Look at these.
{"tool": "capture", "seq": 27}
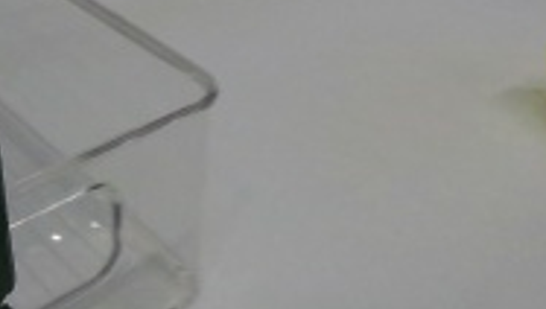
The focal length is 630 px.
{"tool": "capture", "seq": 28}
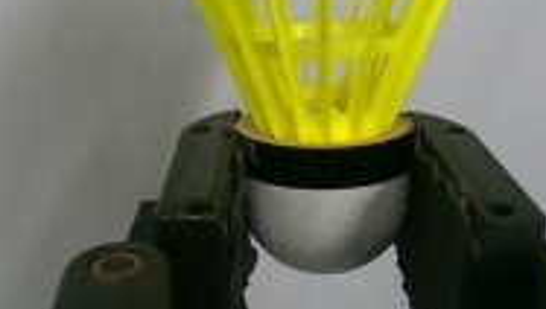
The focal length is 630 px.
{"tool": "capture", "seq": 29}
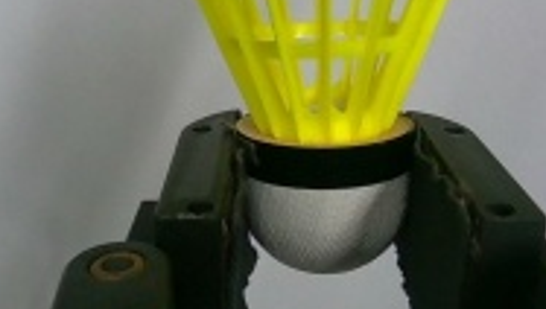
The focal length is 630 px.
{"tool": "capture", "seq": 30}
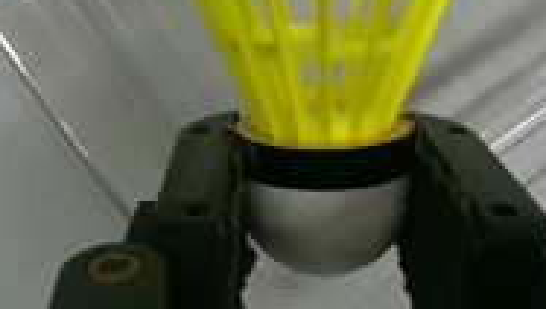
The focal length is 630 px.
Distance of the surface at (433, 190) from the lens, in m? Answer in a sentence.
The distance from the camera to the surface at (433, 190) is 0.090 m.
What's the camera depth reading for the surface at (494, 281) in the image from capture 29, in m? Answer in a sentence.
The image puts the surface at (494, 281) in the image from capture 29 at a depth of 0.075 m.
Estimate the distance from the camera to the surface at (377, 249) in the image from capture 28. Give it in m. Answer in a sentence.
The surface at (377, 249) in the image from capture 28 is at a depth of 0.098 m.
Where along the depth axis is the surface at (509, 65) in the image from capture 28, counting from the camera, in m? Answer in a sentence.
The surface at (509, 65) in the image from capture 28 has a depth from the camera of 0.191 m.
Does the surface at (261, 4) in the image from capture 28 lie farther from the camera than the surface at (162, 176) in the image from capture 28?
Nope.
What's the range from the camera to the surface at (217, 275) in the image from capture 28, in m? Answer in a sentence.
As far as I can tell, the surface at (217, 275) in the image from capture 28 is 0.076 m from the camera.
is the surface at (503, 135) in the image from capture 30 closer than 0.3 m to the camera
Yep.
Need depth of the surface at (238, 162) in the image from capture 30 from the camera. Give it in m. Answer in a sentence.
The depth of the surface at (238, 162) in the image from capture 30 is 0.096 m.
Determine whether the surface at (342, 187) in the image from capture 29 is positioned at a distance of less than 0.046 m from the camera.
Nope.
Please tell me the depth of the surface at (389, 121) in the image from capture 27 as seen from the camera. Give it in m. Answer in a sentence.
The range from the camera to the surface at (389, 121) in the image from capture 27 is 0.294 m.
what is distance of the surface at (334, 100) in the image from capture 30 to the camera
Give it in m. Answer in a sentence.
The distance between the lens and the surface at (334, 100) in the image from capture 30 is 0.094 m.
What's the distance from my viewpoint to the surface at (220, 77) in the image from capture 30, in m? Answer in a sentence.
The camera is separated from the surface at (220, 77) in the image from capture 30 by 0.168 m.
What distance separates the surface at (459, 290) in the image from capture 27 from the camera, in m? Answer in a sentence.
The range from the camera to the surface at (459, 290) in the image from capture 27 is 0.218 m.
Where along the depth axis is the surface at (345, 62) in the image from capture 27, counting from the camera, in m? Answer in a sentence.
From the lens, the surface at (345, 62) in the image from capture 27 is about 0.331 m away.
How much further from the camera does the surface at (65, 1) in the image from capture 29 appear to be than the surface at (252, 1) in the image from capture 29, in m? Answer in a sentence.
Depth-wise, the surface at (65, 1) in the image from capture 29 exceeds the surface at (252, 1) in the image from capture 29 by 0.145 m.
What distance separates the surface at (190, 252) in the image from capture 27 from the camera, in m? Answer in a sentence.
The z-distance from the camera to the surface at (190, 252) in the image from capture 27 is 0.191 m.
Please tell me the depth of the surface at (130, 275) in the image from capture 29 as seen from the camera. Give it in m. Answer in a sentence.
Looking through the camera, the surface at (130, 275) in the image from capture 29 is about 0.070 m away.
